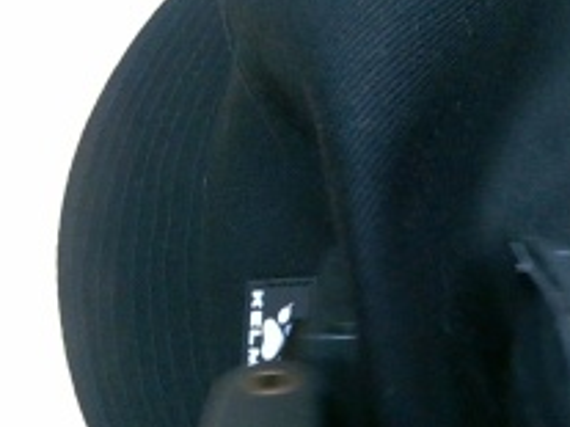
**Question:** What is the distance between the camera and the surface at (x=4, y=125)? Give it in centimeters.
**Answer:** 23.7 centimeters or so.

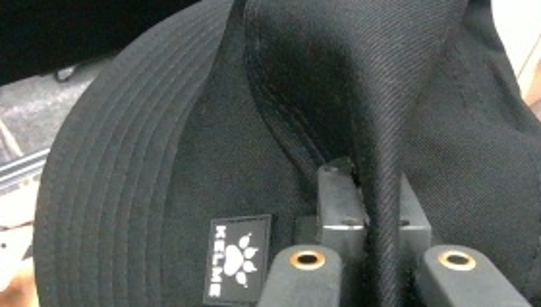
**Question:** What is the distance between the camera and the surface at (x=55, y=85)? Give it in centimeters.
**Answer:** 165.2 centimeters or so.

